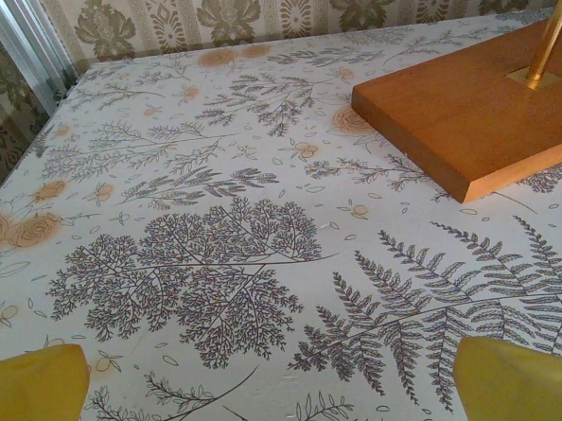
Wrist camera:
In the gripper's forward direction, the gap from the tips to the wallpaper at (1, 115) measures 0.316 metres.
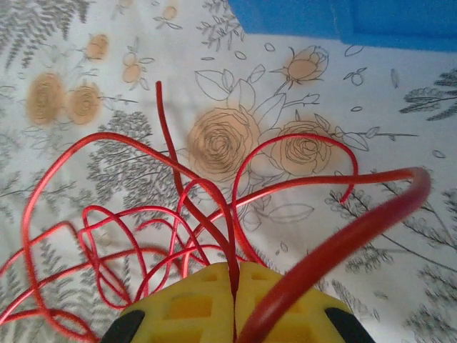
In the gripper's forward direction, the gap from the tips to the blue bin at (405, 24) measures 0.029 metres.
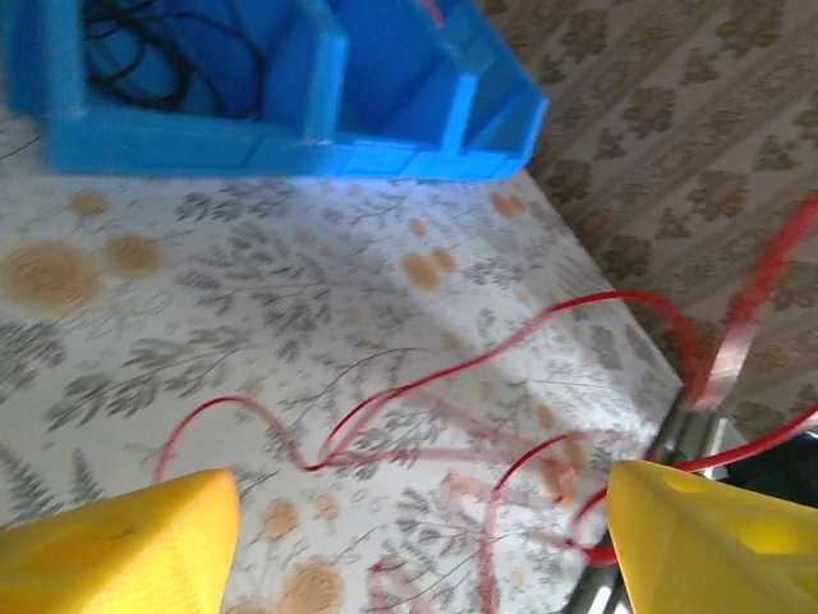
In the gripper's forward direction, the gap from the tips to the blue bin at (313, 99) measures 0.273 metres.
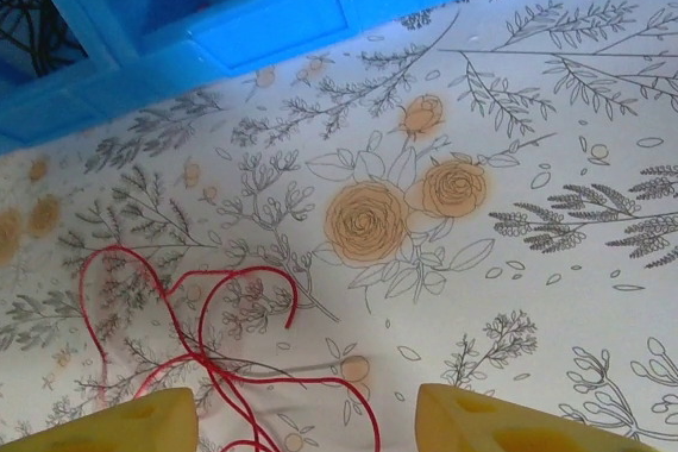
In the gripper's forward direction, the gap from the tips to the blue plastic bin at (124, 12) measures 0.169 metres.
